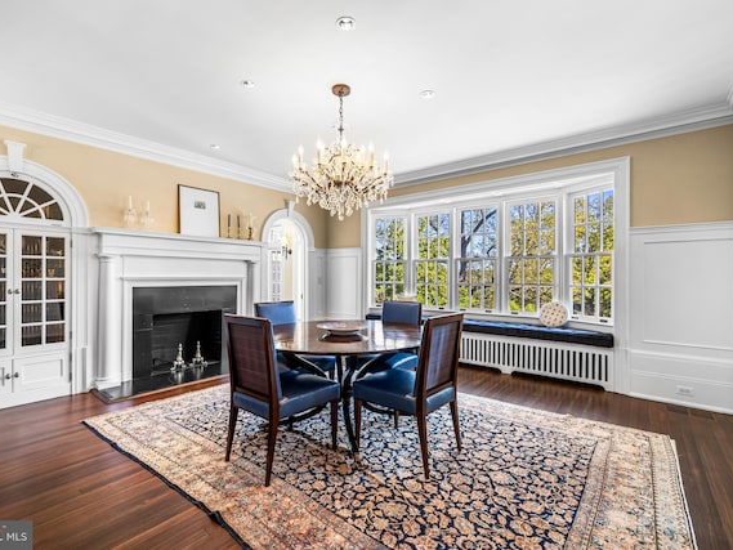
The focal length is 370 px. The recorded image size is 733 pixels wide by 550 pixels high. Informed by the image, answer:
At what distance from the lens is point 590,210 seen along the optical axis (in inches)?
175

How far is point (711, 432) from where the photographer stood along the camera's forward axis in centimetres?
300

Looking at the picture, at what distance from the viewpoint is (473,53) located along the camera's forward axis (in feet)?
8.21

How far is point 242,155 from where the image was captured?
4.60m

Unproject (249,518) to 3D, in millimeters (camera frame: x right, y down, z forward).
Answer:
(-588, 1218, 1849)

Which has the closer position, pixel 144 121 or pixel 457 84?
pixel 457 84

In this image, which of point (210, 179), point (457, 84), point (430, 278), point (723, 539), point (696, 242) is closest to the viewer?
point (723, 539)

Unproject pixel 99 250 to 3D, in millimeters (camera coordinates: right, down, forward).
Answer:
(-2755, -252, 3767)

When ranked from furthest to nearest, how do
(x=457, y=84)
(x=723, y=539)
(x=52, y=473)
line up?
(x=457, y=84) > (x=52, y=473) > (x=723, y=539)

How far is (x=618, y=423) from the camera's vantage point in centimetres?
316

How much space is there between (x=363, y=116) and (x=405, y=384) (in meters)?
2.44

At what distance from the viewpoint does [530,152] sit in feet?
14.4

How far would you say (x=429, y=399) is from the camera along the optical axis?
7.88ft

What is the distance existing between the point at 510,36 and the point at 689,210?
263 cm

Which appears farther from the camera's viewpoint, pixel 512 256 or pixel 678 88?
pixel 512 256

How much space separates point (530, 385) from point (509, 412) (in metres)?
1.02

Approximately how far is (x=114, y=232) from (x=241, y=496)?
308 cm

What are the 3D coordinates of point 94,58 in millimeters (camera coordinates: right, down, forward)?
(-1875, -1491, 2515)

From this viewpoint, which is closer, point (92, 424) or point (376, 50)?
point (376, 50)

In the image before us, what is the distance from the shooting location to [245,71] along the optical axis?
2705 mm

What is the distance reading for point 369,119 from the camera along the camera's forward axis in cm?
356

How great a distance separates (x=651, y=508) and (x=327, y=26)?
10.5 feet

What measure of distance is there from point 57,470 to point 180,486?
86cm
